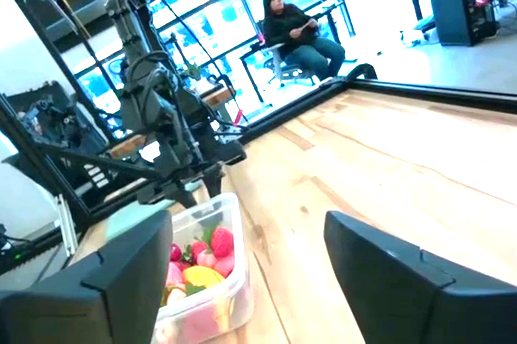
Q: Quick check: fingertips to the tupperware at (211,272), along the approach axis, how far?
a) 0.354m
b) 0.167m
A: b
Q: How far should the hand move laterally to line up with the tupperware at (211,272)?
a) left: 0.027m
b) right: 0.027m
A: a
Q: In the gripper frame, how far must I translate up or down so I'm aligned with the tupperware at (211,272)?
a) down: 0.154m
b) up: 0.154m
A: a
